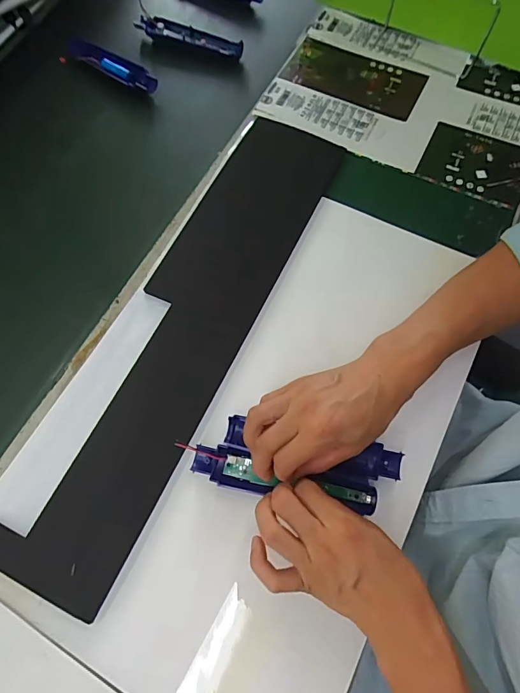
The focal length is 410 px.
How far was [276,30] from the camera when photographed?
0.671m

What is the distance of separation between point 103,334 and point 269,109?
39.2 centimetres

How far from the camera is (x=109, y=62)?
1.966ft

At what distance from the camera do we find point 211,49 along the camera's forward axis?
63.0 cm

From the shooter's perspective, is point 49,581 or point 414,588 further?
point 49,581

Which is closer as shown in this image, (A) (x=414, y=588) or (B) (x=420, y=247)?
(A) (x=414, y=588)

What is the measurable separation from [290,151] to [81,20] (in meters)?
0.433

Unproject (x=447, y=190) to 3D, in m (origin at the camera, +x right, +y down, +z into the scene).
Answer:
(0.244, -0.203, 0.529)

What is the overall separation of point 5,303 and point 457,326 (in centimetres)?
48.6

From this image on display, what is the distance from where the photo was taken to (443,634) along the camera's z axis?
0.287 meters

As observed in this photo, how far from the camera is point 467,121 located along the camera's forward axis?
1.891ft

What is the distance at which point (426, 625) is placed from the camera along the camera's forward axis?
288 mm

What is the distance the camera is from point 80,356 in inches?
17.75

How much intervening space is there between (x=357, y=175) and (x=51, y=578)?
57.4cm

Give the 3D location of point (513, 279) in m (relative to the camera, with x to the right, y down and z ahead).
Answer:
(0.225, -0.060, 0.360)

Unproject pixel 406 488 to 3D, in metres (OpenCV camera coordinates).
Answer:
(0.147, 0.142, 0.405)

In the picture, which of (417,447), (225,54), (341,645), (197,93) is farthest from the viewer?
(197,93)

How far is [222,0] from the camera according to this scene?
704mm

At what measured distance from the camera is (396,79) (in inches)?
23.96

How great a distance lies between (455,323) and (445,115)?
0.400m

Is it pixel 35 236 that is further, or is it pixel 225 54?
pixel 35 236

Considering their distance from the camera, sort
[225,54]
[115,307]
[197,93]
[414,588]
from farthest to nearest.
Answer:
1. [197,93]
2. [225,54]
3. [115,307]
4. [414,588]

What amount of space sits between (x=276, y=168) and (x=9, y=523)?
0.526 m
